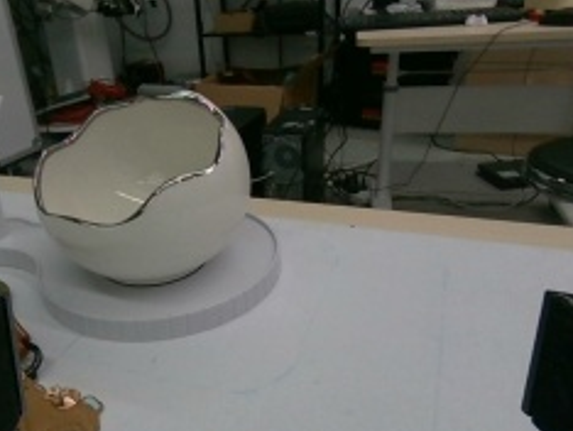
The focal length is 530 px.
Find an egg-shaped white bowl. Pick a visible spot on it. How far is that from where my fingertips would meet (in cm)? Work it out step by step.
Where the fingertips would meet: pixel (257, 321), depth ≈ 11.2 cm
Egg-shaped white bowl: pixel (145, 177), depth ≈ 38.1 cm
Forward = object depth − fingertip depth = 38.1 − 11.2 = 26.9 cm
Right of the fingertips ≈ -5.9 cm
Down from the fingertips ≈ -8.7 cm
Total distance = √(forward² + right² + down²) = √(26.9² + (-5.9)² + (-8.7)²) = 28.9 cm
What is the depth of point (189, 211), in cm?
29.0
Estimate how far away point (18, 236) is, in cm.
41.8
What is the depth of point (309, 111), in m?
1.869
